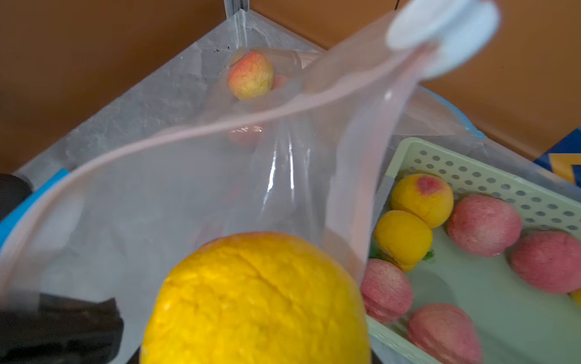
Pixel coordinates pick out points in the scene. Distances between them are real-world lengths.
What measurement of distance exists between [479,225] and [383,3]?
0.333m

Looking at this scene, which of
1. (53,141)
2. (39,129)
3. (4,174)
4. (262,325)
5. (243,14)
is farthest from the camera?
(243,14)

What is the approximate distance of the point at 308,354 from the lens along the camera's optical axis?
0.213ft

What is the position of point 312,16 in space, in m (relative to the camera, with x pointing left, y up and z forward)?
(-0.039, 0.295, 0.563)

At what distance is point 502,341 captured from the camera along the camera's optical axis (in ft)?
1.116

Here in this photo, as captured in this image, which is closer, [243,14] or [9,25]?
[9,25]

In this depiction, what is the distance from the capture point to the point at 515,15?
0.386 meters

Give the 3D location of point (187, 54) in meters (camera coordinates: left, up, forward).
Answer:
(0.204, 0.232, 0.544)

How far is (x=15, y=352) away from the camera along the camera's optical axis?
0.063 m

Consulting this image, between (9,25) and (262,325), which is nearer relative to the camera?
(262,325)

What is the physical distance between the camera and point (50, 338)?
6.7 cm

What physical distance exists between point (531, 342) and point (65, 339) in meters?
0.429

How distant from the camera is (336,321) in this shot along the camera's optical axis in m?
0.072

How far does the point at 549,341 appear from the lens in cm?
34.3

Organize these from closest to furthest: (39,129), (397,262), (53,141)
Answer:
(397,262) < (39,129) < (53,141)

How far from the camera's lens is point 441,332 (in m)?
0.290

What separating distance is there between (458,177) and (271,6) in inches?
18.86

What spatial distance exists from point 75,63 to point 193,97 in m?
0.199

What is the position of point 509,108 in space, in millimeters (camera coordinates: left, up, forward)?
(-312, 99, 460)

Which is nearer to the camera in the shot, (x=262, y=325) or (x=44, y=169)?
(x=262, y=325)

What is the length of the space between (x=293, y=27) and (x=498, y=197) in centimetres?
46.3

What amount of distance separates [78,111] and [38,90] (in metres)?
0.070

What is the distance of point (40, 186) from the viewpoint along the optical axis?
397 millimetres
